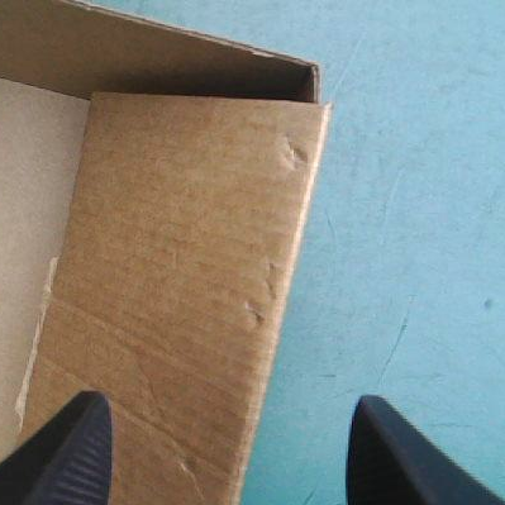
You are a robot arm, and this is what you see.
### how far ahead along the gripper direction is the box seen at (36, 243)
0.140 m

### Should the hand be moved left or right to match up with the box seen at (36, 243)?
left

